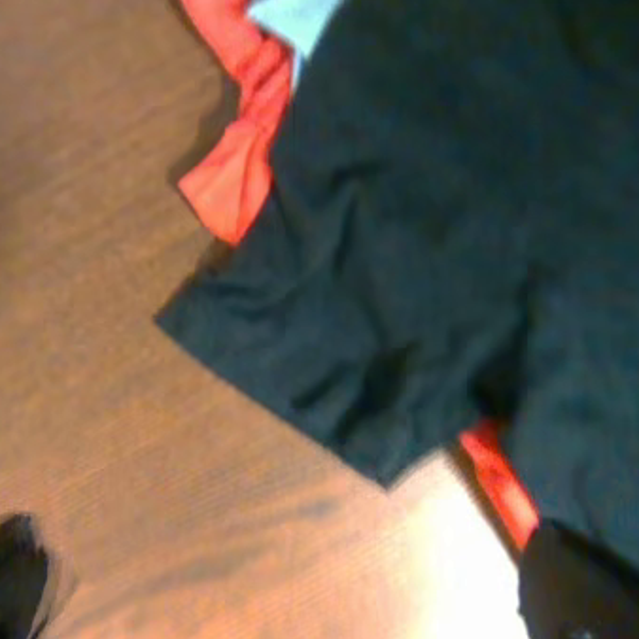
* **L/R of the black garment seen at (560,246) w.r.t. gripper:** Right.
* **pre-approach end effector alignment for the red garment seen at (229,182):** Left: 2.2 cm, up: 1.8 cm.
